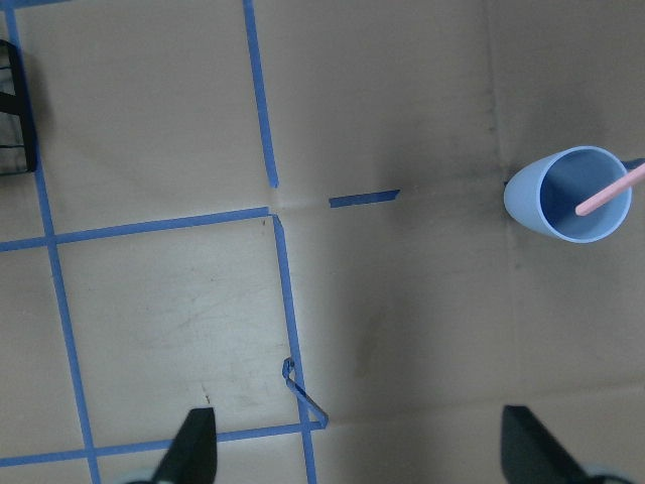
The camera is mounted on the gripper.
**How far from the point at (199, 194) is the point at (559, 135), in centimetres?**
~37.7 centimetres

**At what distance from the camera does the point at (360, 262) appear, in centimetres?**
~49.2 centimetres

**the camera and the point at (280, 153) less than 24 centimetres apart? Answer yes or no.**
no

